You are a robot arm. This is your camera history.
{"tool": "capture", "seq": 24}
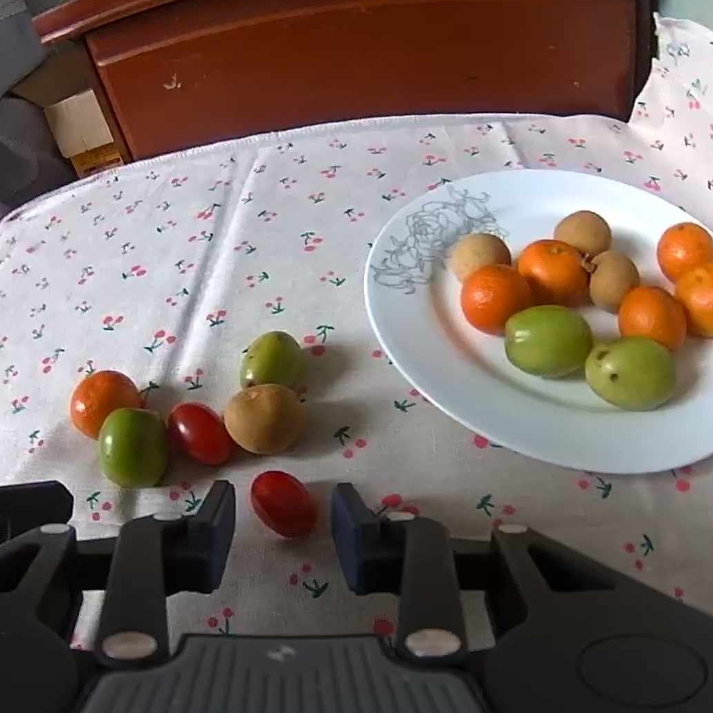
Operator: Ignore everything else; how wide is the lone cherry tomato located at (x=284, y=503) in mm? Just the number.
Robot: 26
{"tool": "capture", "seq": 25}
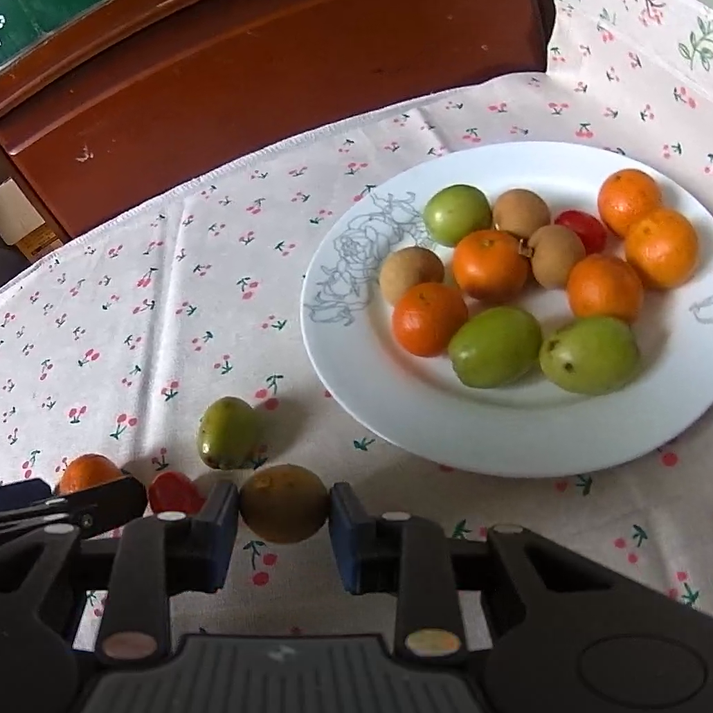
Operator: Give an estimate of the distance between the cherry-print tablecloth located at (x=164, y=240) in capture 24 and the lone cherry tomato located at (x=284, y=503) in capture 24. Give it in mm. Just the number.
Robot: 221
